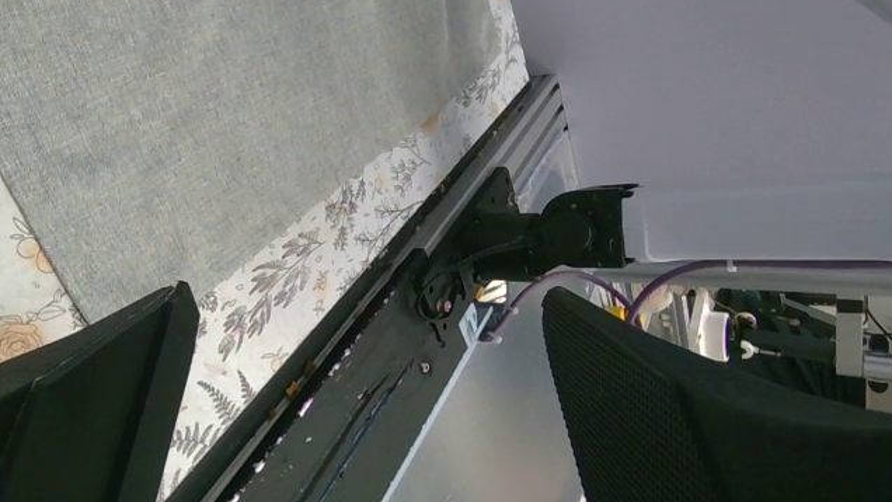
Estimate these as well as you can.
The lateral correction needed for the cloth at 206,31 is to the left.
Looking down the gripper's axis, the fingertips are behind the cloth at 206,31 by 21.3 cm.
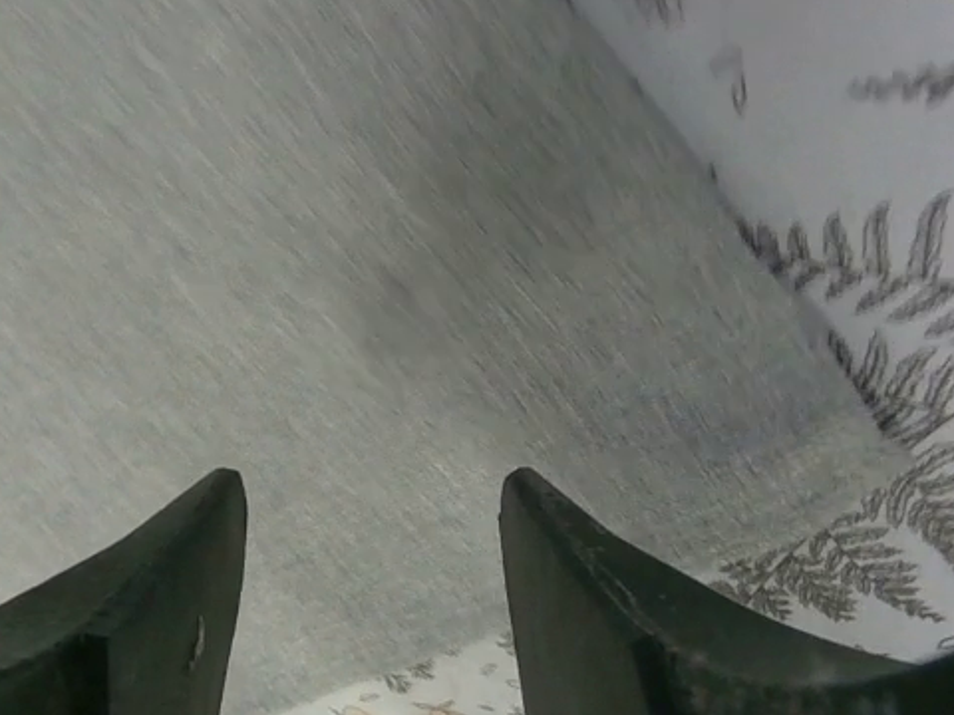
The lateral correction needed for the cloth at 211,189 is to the left.
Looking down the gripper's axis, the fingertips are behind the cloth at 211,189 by 7.5 cm.
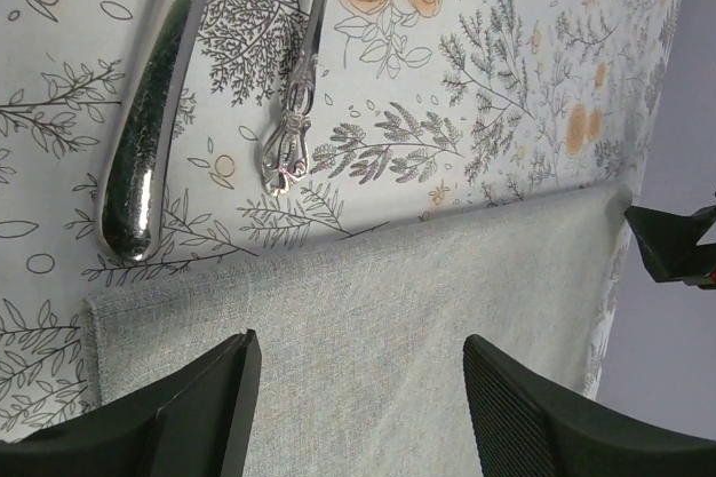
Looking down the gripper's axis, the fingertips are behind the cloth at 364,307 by 6.0 cm.
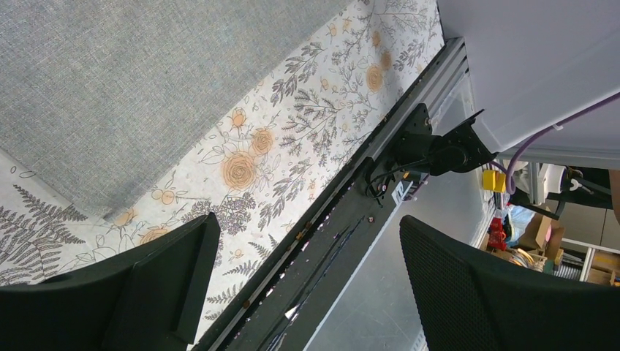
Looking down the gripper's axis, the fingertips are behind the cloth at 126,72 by 14.2 cm.
